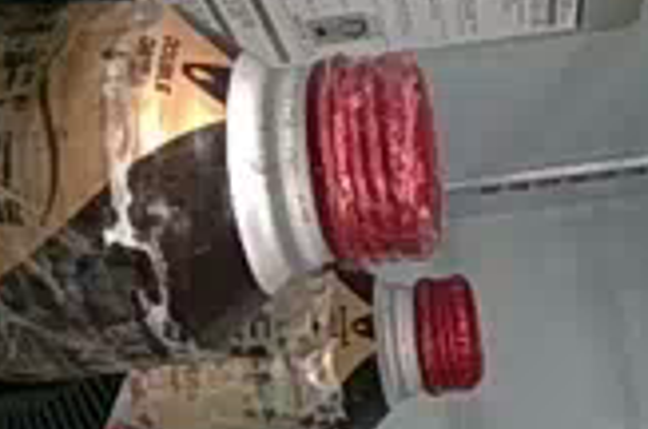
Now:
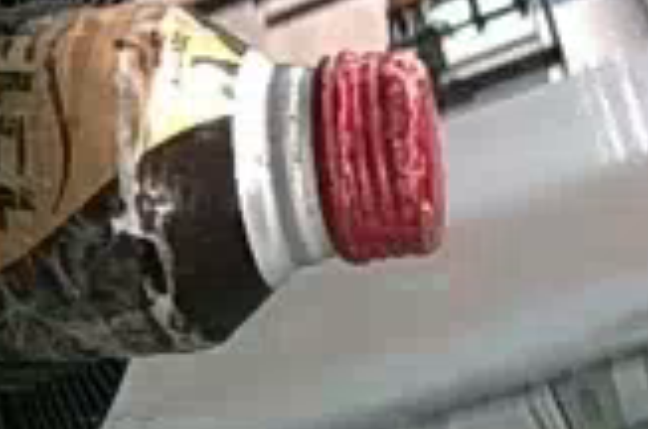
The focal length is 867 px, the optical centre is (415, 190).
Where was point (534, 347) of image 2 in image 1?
out of view
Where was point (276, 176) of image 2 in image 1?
moved
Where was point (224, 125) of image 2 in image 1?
moved
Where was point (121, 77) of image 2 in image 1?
moved
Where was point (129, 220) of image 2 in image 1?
moved
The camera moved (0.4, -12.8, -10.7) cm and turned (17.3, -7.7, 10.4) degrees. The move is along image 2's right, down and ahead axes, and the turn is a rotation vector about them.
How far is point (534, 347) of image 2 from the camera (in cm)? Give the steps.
Same point in image 1: out of view, so can't triangulate
Depth: about 28.1 cm
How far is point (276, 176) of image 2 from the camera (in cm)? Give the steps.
Same point in image 1: it moved, so can't triangulate
Depth: about 12.8 cm
